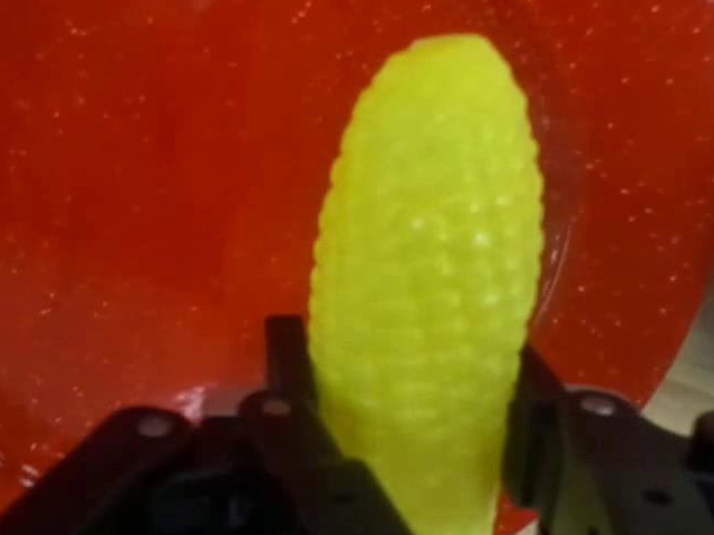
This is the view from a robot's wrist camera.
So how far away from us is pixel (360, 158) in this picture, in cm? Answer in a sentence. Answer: From where the picture was taken, pixel (360, 158) is about 14.2 cm away.
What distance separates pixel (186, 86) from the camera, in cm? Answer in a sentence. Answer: The depth of pixel (186, 86) is 20.1 cm.
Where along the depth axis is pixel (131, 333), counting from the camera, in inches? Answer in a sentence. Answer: The distance from the camera to pixel (131, 333) is 9.1 in.
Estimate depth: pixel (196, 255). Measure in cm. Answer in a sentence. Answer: Looking through the camera, pixel (196, 255) is about 22.3 cm away.
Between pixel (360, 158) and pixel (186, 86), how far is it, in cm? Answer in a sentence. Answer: The real-world distance between pixel (186, 86) and pixel (360, 158) is approximately 7.8 cm.
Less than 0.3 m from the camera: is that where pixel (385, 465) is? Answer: Yes
